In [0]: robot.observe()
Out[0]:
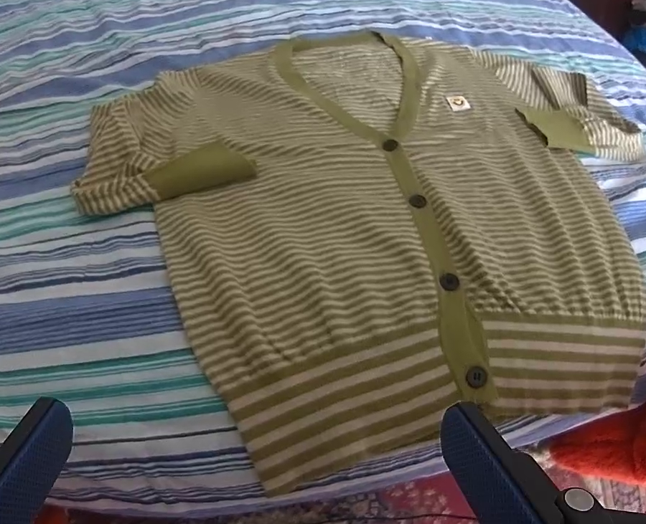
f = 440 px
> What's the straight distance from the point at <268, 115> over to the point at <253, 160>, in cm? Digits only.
8.7
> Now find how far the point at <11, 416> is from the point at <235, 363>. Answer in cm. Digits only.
17.9
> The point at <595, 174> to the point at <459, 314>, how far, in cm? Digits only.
28.4
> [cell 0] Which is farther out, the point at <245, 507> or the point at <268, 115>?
point at <268, 115>
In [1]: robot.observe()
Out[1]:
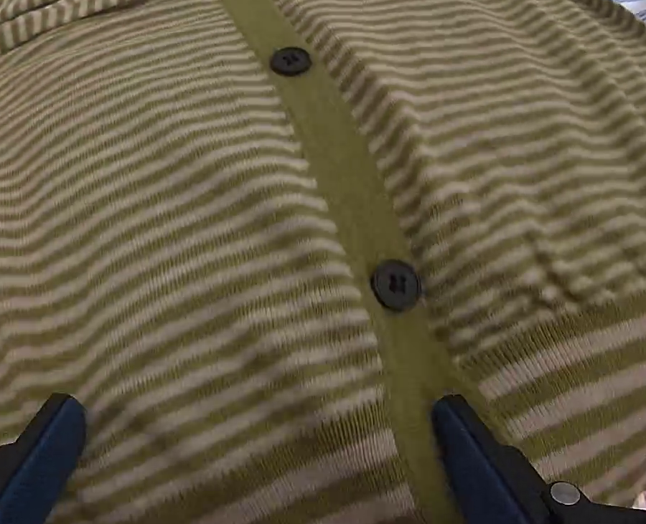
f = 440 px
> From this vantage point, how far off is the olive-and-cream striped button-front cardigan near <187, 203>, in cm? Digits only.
13.8
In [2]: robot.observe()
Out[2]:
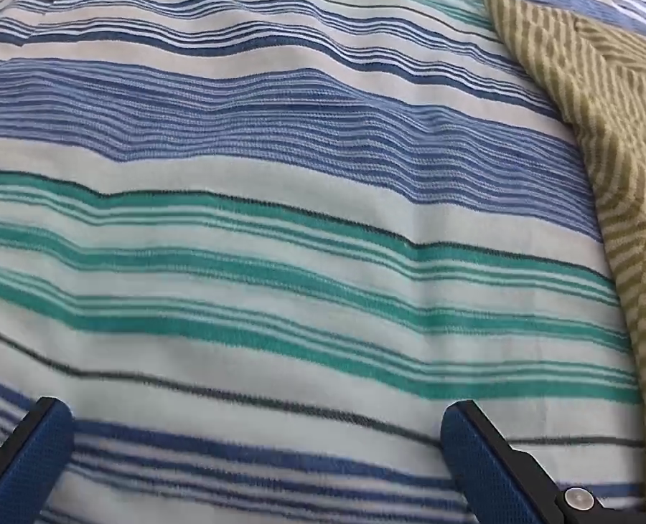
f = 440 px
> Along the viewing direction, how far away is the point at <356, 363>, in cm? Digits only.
11.2
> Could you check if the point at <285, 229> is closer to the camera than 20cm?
Yes
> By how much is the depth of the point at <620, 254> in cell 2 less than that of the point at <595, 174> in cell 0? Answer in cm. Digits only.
29.8
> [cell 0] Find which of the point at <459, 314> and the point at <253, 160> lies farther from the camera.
point at <253, 160>
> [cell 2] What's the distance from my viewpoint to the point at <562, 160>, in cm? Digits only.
16.4
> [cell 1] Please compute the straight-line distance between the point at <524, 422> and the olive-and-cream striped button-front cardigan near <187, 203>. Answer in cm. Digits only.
13.0
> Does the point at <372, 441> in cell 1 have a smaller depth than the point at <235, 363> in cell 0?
Yes
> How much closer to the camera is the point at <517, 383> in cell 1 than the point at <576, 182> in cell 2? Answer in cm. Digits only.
3.1
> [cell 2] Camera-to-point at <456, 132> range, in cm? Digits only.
16.3
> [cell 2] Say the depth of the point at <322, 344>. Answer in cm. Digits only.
11.4
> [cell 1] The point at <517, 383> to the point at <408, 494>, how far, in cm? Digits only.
4.8
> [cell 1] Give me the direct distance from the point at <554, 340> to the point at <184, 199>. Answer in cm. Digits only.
13.1
